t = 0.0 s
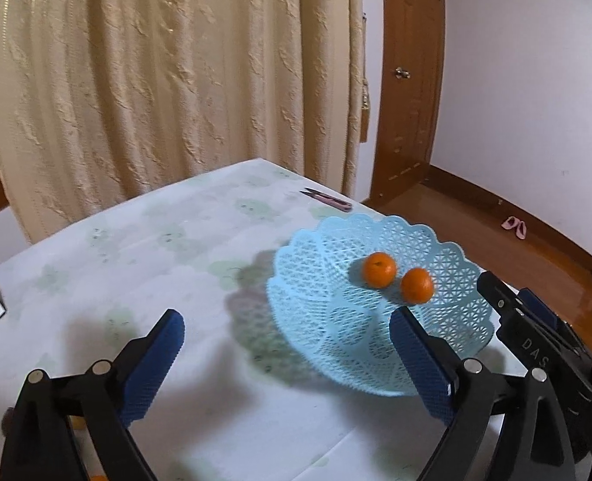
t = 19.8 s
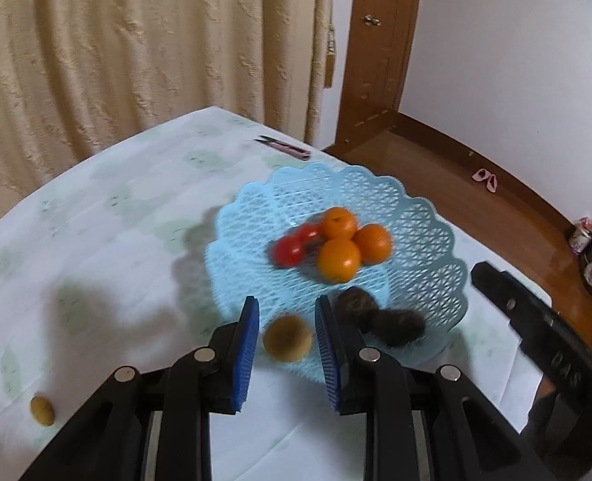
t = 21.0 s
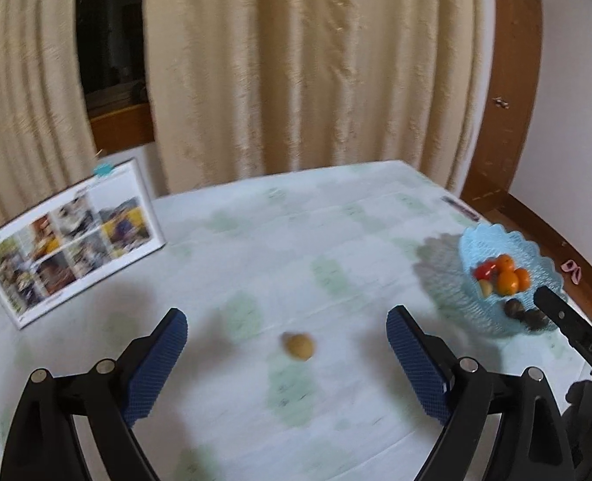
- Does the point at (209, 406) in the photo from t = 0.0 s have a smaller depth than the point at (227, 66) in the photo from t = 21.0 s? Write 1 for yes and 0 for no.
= 1
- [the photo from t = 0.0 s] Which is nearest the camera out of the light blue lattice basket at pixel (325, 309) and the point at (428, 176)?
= light blue lattice basket at pixel (325, 309)
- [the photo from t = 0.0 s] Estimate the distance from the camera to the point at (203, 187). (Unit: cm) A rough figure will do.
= 47
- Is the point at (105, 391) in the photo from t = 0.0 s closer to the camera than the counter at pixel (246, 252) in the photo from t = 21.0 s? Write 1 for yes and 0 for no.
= 1
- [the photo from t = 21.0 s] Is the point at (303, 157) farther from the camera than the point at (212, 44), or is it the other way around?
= point at (303, 157)
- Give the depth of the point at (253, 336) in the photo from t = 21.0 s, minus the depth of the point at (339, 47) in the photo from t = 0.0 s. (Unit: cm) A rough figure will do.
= -46
